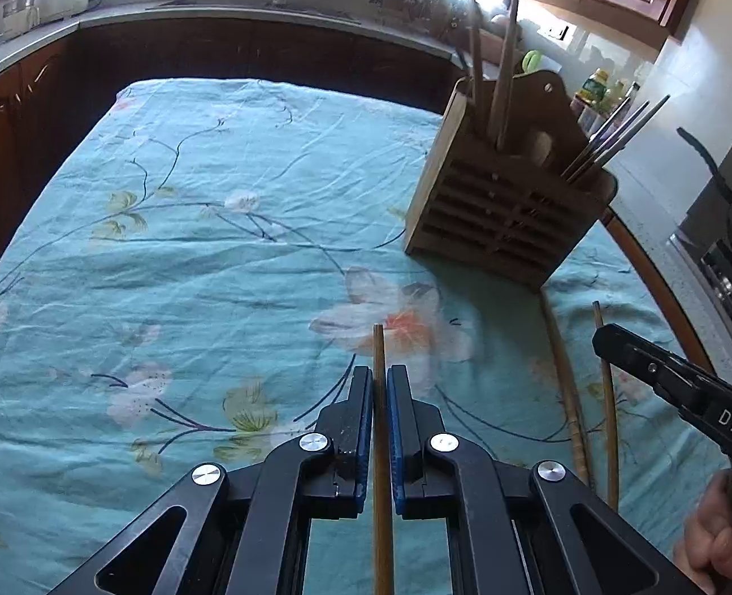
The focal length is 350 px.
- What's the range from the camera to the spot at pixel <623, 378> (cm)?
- About 27.5 cm from the camera.
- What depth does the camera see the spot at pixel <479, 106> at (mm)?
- The spot at pixel <479, 106> sits about 200 mm away.
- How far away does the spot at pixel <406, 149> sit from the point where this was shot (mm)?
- It's roughly 428 mm from the lens.
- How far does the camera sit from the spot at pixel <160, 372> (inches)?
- The depth is 6.8 in.
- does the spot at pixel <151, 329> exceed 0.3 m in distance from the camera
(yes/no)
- No
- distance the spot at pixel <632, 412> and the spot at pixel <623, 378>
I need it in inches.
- Around 1.6 in.
